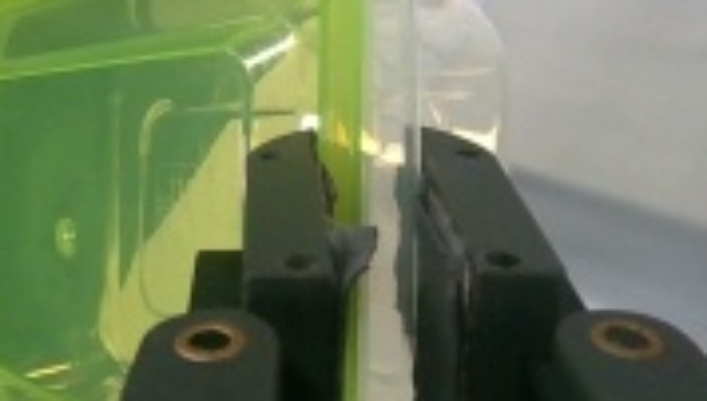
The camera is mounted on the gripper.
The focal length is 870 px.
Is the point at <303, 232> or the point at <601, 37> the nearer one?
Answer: the point at <303, 232>
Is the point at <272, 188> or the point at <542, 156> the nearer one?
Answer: the point at <272, 188>
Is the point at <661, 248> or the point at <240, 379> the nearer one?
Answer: the point at <240, 379>
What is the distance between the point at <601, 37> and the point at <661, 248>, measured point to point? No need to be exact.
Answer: 0.10 metres
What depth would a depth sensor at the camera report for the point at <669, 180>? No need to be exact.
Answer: 0.32 metres
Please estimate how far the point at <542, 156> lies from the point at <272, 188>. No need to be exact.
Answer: 0.29 metres
